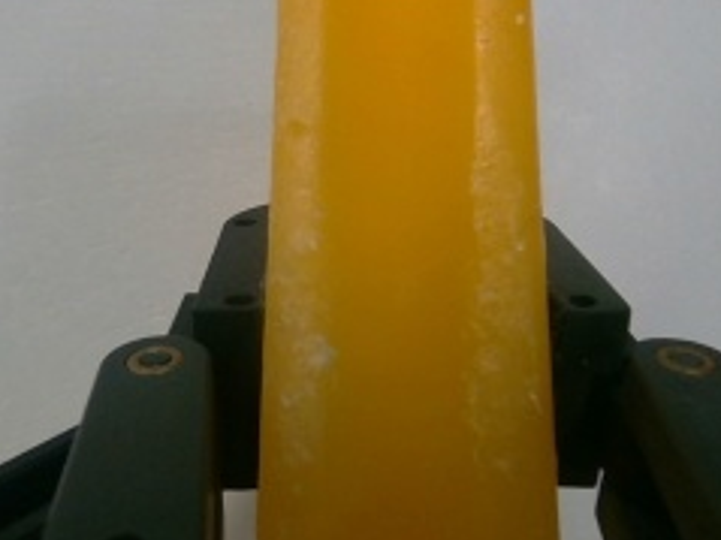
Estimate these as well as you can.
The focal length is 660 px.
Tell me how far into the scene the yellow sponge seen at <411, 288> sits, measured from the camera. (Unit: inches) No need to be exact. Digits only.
3
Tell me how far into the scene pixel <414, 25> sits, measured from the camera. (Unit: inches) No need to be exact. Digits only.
3
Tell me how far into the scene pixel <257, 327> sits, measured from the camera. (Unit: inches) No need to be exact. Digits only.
3
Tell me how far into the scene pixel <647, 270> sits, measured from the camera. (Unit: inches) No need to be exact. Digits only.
6
